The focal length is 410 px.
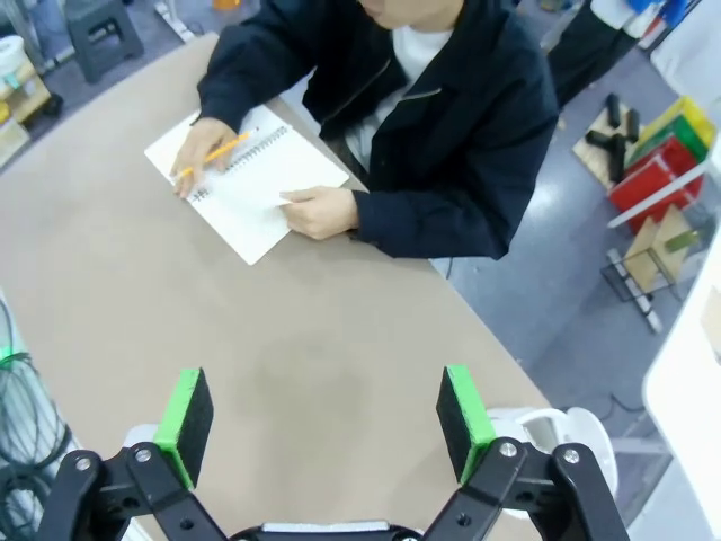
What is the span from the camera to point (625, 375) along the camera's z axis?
1.621 m

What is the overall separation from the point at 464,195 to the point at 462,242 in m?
0.073

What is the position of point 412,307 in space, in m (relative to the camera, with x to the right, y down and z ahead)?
(0.077, 0.039, 0.602)

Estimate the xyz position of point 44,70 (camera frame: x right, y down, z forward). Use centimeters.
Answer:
(-169.6, -112.6, 150.6)

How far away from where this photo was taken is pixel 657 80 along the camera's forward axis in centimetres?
238.3

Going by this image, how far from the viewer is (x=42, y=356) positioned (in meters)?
0.486

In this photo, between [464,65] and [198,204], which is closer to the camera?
[464,65]

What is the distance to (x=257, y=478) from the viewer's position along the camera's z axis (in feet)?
1.651

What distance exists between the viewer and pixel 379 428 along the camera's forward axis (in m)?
0.547

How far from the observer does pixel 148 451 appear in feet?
0.287

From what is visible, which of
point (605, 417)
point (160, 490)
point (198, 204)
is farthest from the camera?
point (605, 417)

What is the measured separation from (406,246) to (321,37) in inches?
16.04

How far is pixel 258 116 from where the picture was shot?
646mm

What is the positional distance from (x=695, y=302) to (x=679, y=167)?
55.25 inches

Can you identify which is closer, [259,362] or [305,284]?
[259,362]

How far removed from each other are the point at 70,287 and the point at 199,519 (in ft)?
2.015

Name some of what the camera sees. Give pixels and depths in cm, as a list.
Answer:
- bin (563, 433): 45.4 cm

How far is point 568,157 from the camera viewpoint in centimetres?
189.4
